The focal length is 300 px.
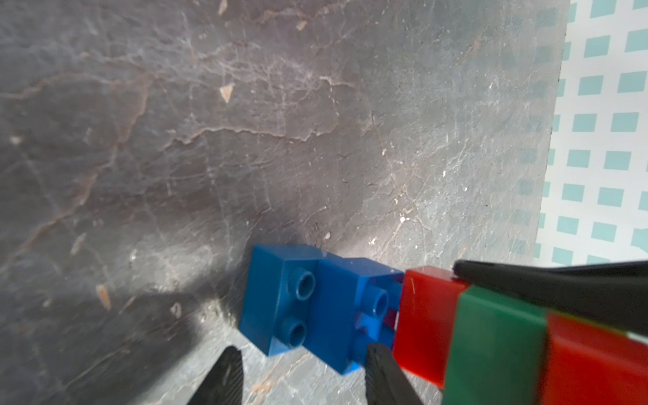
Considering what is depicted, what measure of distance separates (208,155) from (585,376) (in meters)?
0.110

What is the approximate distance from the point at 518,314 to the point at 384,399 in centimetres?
4.2

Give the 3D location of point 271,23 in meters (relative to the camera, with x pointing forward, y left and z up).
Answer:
(0.103, 0.019, 0.060)

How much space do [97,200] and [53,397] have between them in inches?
1.90

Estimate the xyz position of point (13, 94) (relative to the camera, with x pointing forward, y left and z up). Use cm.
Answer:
(5.8, 6.7, 2.2)

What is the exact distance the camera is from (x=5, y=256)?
6.1 cm

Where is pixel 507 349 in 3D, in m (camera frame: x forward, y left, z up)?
(0.085, -0.048, -0.037)

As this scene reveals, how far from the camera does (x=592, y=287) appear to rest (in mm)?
100

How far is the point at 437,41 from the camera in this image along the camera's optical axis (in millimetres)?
197

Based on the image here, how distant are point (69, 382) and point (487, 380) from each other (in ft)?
0.365

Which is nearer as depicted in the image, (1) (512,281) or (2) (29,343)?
(2) (29,343)

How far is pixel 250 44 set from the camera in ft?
0.321

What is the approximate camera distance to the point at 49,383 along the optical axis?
0.070 meters

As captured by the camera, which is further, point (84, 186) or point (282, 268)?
point (282, 268)

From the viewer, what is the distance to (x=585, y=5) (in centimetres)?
55.2

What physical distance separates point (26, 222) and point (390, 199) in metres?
0.160

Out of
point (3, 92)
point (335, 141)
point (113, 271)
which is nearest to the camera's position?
point (3, 92)

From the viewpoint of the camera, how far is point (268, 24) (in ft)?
0.334

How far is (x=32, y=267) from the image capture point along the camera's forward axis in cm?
6.4

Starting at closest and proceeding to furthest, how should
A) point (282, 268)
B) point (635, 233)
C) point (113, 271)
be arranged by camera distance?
point (113, 271) < point (282, 268) < point (635, 233)

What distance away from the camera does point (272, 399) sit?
5.12 inches

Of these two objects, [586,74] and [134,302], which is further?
[586,74]

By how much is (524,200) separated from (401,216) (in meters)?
0.378
